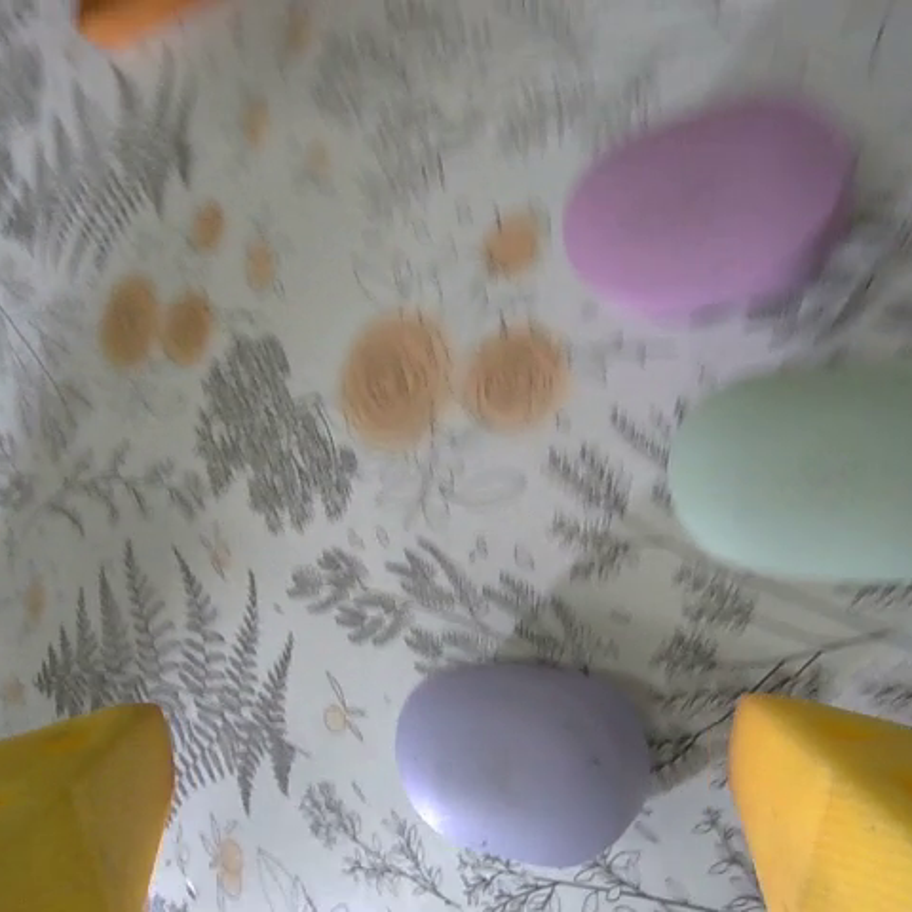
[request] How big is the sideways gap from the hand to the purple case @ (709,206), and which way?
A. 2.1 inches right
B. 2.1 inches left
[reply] A. 2.1 inches right
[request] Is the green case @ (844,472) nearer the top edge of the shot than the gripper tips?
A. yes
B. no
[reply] A. yes
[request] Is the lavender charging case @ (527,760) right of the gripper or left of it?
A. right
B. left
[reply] A. right
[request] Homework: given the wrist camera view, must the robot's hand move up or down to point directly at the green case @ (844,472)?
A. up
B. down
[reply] A. up
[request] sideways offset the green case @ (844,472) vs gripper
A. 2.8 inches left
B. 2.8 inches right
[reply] B. 2.8 inches right
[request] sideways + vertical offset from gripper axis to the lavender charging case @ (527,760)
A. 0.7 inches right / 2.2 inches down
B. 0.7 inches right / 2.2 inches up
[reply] A. 0.7 inches right / 2.2 inches down
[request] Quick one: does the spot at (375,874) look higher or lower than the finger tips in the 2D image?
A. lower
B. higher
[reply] A. lower
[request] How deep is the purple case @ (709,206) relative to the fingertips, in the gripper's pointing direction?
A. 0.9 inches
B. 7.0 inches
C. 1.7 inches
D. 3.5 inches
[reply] D. 3.5 inches
